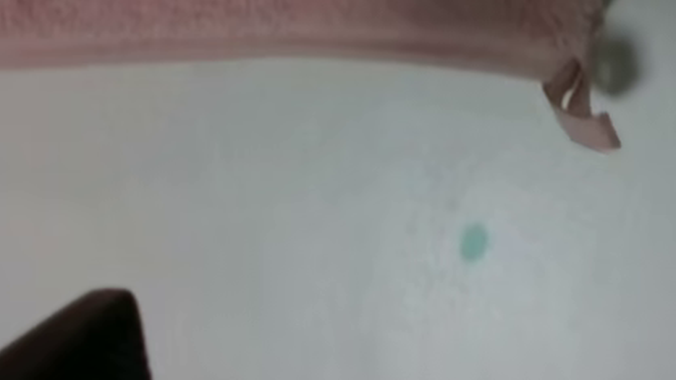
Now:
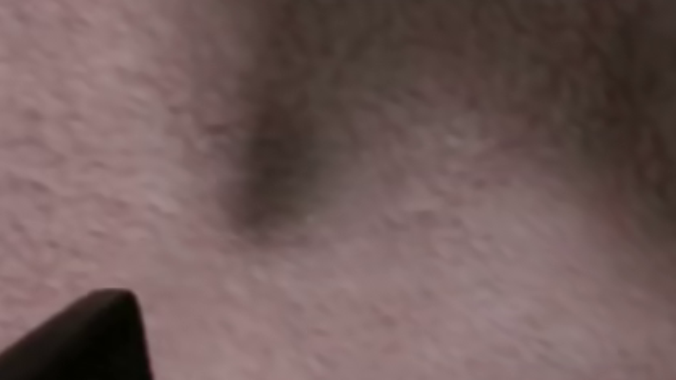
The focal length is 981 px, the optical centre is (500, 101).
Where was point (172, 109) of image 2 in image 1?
out of view
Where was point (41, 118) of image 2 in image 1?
out of view
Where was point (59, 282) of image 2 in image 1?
out of view
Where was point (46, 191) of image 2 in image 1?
out of view
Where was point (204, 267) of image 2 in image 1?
out of view
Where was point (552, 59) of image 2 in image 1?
out of view
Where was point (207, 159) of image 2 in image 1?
out of view
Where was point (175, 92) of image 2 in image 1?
out of view
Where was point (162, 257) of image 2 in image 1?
out of view
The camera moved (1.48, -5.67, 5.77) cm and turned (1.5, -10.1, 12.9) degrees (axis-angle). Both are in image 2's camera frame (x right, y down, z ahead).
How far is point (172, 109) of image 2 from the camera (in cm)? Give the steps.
In image 1: out of view, so can't triangulate
Depth by eye: about 15.4 cm
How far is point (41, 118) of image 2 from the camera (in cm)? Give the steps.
In image 1: out of view, so can't triangulate
Depth by eye: about 16.1 cm
